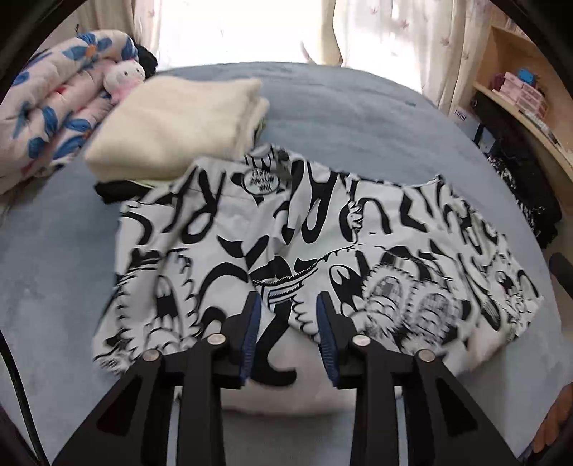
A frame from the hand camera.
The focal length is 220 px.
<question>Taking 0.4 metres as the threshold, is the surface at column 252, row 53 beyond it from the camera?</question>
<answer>yes</answer>
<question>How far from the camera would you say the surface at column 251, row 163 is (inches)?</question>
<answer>Looks like 11.4 inches.</answer>
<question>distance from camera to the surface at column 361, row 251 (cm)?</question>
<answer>About 23.7 centimetres from the camera.</answer>
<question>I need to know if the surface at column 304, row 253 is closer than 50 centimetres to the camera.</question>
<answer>yes</answer>
